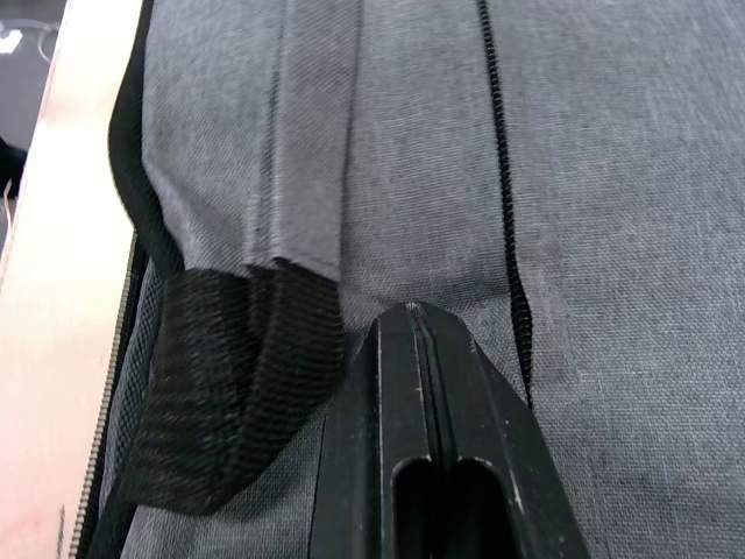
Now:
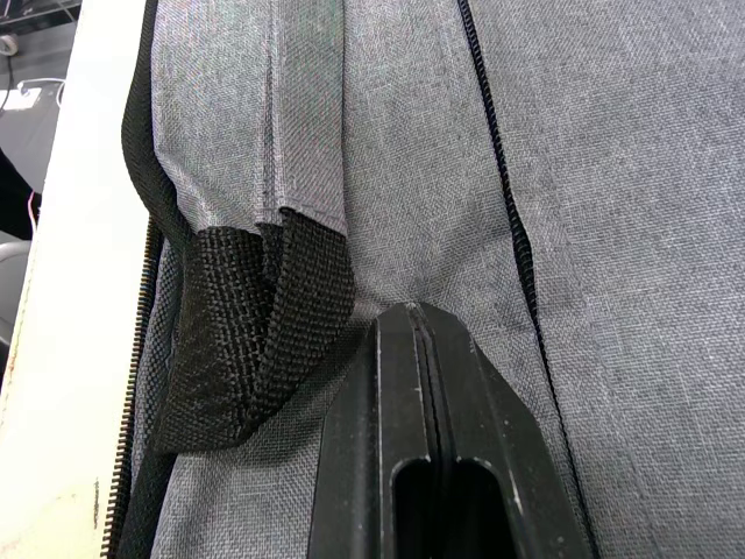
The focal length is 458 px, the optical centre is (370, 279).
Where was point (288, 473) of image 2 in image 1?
[255, 527]
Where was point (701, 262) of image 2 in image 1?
[696, 352]
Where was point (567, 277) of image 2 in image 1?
[563, 351]
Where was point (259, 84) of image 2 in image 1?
[261, 97]
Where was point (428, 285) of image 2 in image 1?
hidden
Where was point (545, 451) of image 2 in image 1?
on the gripper
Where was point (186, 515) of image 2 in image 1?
out of view
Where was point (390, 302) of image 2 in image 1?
hidden
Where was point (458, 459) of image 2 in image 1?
on the gripper
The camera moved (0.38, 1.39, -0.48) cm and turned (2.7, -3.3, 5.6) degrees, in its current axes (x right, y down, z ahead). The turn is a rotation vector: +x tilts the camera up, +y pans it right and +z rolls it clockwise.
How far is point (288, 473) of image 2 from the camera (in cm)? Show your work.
Same point in image 1: (255, 527)
Lens distortion: small
Corrected for the turn = (255, 527) rotated by (-2.7, 3.3, -5.6) degrees = (306, 562)
Parallax in y = 562 − 473 = 89 px
Pixels from centre = 562 − 279 = 283 px
Depth = (focal length × move down − pixels from centre × move ahead) / parallax = (458 × 1.39 − 283 × (-0.48)) / 89 = (636.62 − (-135.84)) / 89 = 772.46 / 89 = 8.7 cm
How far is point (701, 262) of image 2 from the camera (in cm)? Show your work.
Same point in image 1: (696, 352)
Lens distortion: too large to triangulate
Depth by eye ≈ 8.3 cm
